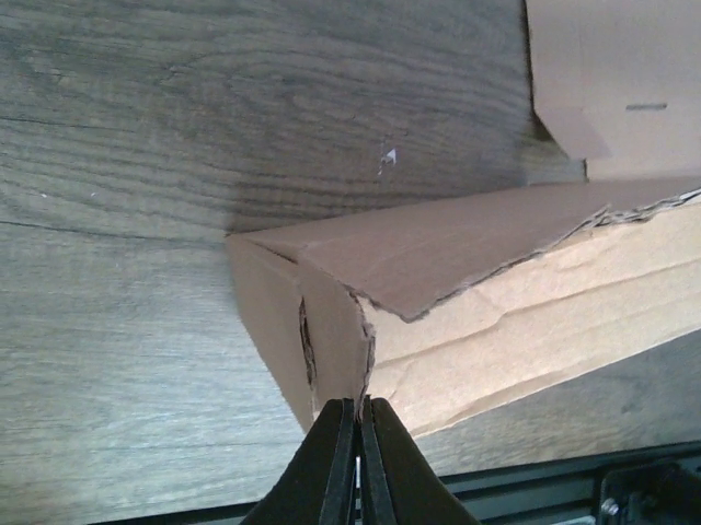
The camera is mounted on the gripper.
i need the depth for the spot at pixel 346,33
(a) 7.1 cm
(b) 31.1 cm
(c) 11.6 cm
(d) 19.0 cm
(b)
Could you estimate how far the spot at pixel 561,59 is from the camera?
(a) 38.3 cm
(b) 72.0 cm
(a)
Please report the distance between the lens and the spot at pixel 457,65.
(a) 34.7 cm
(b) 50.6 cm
(a)
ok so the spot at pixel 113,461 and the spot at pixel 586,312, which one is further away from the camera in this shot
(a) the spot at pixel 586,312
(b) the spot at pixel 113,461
(b)
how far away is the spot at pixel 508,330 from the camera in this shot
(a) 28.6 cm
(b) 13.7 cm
(b)
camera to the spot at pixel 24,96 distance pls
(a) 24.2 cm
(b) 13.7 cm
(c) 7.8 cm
(a)
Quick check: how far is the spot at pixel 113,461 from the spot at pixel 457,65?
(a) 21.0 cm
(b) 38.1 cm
(b)
